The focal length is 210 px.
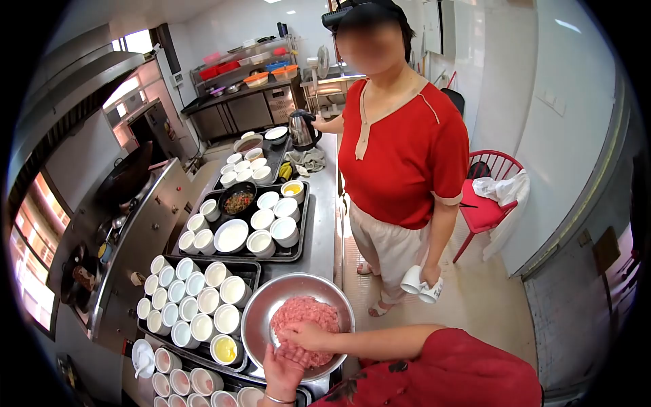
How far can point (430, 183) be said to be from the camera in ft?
1.600

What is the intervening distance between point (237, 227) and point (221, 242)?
0.297ft

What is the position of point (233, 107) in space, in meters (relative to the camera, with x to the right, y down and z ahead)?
(-1.327, -1.332, 2.503)

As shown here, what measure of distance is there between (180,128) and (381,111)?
3.159 m

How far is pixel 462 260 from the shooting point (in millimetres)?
1249

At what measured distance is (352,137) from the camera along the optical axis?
582 mm

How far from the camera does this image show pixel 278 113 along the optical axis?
2.514 meters

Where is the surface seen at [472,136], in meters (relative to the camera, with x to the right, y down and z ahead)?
(1.509, -0.688, 1.716)

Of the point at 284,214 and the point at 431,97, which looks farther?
the point at 284,214

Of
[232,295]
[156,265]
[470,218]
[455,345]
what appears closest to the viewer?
[455,345]

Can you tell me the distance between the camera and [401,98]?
424 millimetres

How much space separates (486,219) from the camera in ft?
3.346

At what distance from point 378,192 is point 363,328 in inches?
39.83

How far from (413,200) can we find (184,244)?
894mm

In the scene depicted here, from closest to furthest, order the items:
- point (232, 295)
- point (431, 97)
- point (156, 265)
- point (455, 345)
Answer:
point (455, 345) < point (431, 97) < point (232, 295) < point (156, 265)

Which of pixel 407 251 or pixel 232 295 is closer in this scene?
pixel 232 295

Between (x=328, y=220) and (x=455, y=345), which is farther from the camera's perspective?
(x=328, y=220)

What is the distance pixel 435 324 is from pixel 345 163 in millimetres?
483

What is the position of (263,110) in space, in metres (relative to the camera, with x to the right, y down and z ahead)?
(-0.852, -1.210, 2.490)

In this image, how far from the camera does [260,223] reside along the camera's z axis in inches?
30.00

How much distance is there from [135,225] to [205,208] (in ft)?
3.070

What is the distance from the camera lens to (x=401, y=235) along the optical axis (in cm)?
64.4

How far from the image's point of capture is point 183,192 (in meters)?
1.762
